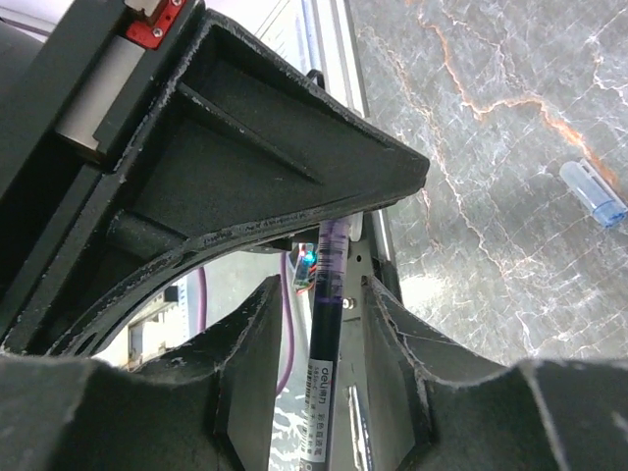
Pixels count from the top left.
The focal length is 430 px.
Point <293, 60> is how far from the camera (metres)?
Approximately 0.497 metres.

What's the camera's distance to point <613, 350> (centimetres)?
Approximately 22.0 centimetres.

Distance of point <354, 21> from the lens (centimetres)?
Approximately 42.0 centimetres.

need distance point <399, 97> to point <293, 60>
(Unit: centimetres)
Approximately 18.7 centimetres.

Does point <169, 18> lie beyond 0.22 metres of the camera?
No.

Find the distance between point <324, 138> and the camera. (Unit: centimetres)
Approximately 13.2 centimetres.

